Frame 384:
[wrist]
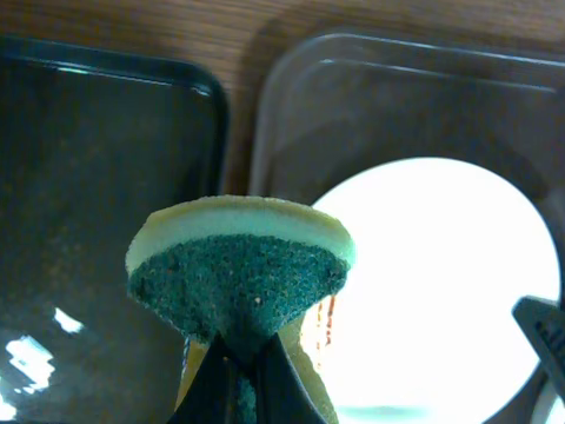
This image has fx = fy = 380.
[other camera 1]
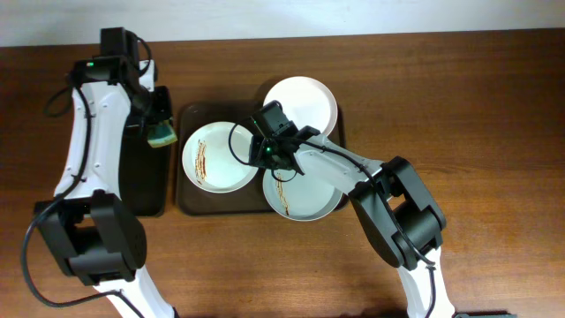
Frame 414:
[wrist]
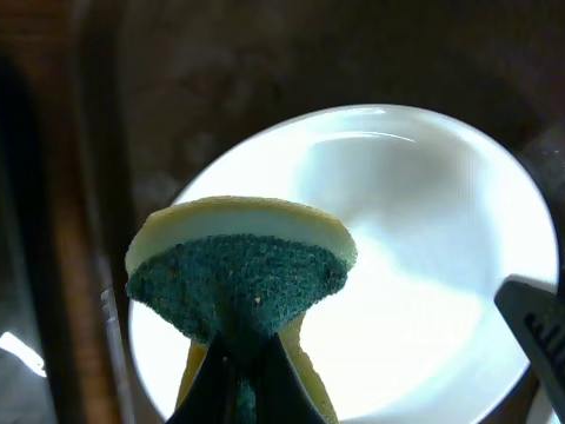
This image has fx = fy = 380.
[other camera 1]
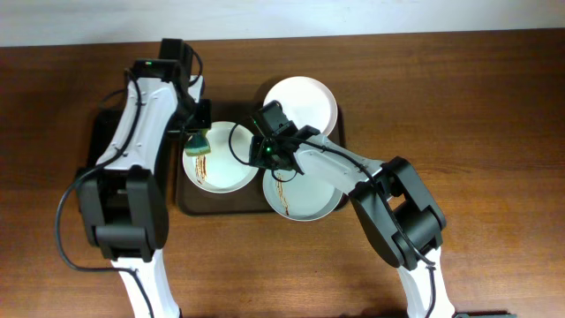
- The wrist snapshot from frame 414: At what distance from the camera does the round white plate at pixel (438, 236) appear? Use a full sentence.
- The round white plate at pixel (438, 236) appears at a camera distance of 18.9 cm.
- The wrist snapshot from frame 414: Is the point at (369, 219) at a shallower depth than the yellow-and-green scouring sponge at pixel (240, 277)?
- No
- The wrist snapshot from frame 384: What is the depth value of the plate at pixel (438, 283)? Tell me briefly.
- The plate at pixel (438, 283) sits 26.1 cm from the camera.
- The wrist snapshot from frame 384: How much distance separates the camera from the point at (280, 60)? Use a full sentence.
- The distance from the camera to the point at (280, 60) comes out to 21.0 cm.
